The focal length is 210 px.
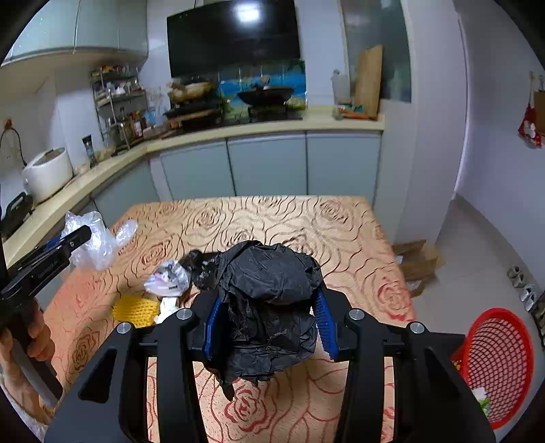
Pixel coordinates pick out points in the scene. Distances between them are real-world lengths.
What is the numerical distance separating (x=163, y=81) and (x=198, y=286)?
1.542 meters

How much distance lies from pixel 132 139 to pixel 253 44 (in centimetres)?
94.2

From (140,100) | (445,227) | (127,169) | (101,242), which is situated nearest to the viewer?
(101,242)

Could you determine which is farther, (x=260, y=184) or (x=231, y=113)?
(x=231, y=113)

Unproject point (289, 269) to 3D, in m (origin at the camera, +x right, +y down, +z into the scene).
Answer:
(0.009, 0.022, 0.098)

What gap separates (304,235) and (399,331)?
29.5 centimetres

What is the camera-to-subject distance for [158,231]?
41.3 cm

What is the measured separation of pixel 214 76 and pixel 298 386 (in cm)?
156.7

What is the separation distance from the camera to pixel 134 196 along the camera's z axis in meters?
0.817

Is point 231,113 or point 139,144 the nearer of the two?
point 139,144

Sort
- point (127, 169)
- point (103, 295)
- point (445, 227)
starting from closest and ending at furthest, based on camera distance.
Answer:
point (103, 295) → point (127, 169) → point (445, 227)

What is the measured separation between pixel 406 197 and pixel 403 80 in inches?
19.40

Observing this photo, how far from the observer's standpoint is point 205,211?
462 mm

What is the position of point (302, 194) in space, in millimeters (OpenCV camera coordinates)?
(157, -149, 1038)

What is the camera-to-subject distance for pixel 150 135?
1068 mm

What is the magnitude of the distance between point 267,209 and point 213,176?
644 mm

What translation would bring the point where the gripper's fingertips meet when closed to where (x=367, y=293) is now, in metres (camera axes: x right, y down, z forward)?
(0.127, 0.055, 0.117)

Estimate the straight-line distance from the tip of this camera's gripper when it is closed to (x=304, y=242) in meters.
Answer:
0.224

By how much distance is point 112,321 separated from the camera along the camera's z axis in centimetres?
22.4

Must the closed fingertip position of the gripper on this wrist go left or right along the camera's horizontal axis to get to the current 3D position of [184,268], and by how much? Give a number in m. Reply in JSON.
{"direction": "left", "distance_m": 0.126}

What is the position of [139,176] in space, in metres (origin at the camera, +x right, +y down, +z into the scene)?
(-0.636, -0.228, 0.853)

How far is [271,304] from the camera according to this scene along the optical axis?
9.4cm

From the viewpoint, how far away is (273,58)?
1006 millimetres

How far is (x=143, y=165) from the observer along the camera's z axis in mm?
887

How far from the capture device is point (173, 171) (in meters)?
0.968

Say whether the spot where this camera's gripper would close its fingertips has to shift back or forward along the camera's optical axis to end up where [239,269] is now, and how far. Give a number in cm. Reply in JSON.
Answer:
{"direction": "back", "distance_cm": 3.1}

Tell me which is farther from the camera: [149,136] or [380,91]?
[149,136]
